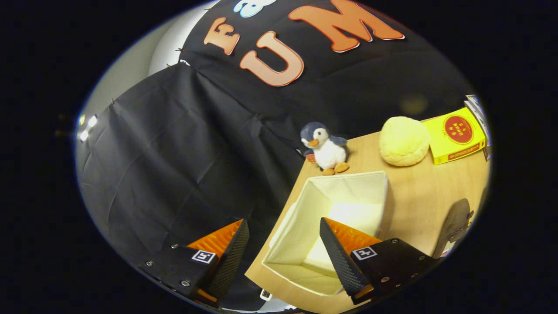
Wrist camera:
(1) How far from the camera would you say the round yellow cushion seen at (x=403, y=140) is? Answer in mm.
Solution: 262 mm.
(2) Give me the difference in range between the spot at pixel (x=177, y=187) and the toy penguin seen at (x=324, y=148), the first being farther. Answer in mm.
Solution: 97 mm.
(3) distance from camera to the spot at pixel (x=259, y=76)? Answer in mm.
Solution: 606 mm.
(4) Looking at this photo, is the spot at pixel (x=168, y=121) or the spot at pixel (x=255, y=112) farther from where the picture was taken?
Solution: The spot at pixel (x=255, y=112).
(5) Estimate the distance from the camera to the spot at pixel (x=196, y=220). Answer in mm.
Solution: 591 mm.
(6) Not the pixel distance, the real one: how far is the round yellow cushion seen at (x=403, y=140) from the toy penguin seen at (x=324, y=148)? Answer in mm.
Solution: 270 mm.
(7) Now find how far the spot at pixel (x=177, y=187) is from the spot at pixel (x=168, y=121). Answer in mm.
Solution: 437 mm.
